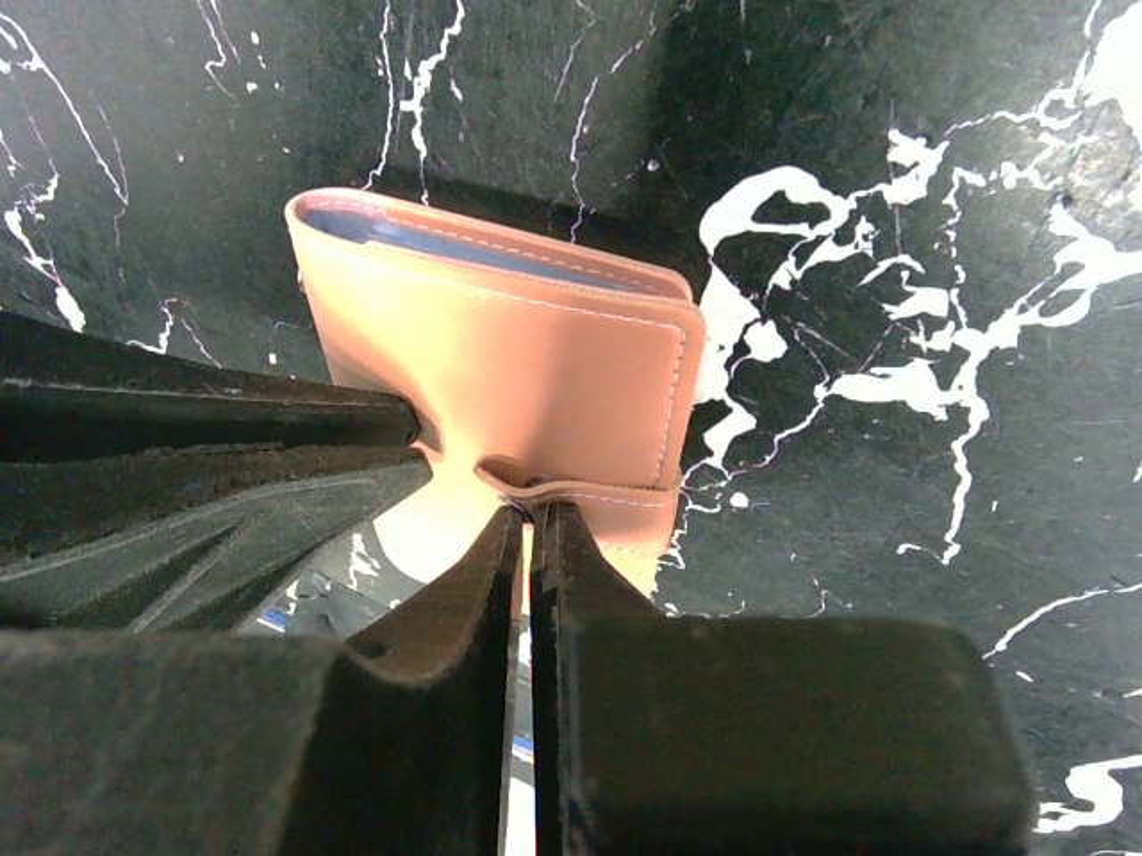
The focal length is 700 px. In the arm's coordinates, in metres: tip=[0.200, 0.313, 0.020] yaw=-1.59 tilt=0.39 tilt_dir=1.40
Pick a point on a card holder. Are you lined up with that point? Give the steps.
Card holder: at (541, 355)
Going straight down, the gripper lands at: (567, 449)
Gap right in the image ≈ 0.001 m
Gap up in the image ≈ 0.041 m
Image right, in the arm's axes = (cos(yaw), sin(yaw)) = (cos(-1.59), sin(-1.59)) = (-0.019, -1.000)
Image up, in the arm's axes = (-sin(yaw), cos(yaw)) = (1.000, -0.019)
Move = gap right * image right + gap up * image up = 0.001 * (-0.019, -1.000) + 0.041 * (1.000, -0.019) = (0.041, -0.002) m
New position = tip + move = (0.200, 0.313) + (0.041, -0.002) = (0.241, 0.311) m
Length of the move = sqrt(0.041^2 + (-0.002)^2) = 0.041 m
Lined up (within 0.02 m)? 0.041 >= 0.02, so no
